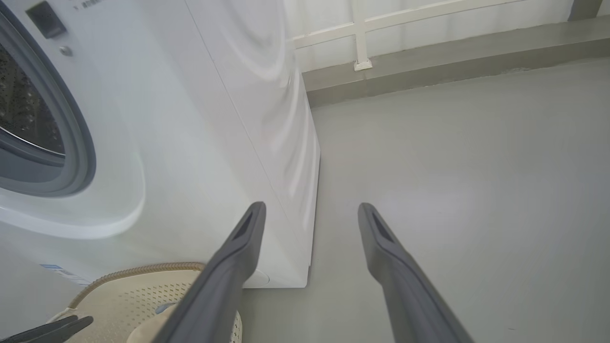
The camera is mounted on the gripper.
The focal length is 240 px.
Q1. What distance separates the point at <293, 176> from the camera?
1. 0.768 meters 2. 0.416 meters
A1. 2.

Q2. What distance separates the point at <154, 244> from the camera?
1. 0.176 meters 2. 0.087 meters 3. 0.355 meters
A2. 3.

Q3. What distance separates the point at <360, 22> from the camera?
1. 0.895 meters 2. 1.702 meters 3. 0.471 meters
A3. 1.

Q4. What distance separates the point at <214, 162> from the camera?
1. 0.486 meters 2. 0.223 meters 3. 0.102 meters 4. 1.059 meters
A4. 2.

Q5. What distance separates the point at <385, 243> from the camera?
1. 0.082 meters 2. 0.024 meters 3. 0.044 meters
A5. 1.

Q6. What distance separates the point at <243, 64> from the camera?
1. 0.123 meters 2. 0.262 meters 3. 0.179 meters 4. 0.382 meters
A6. 2.

